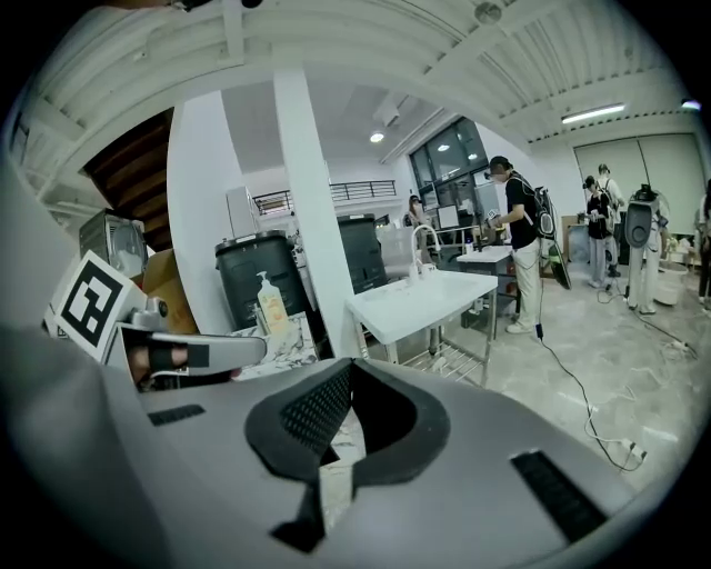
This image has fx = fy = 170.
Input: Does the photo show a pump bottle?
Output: Yes.
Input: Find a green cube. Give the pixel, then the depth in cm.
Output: No green cube in view, so I can't say.
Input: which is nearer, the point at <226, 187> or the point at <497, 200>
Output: The nearer one is the point at <226, 187>.
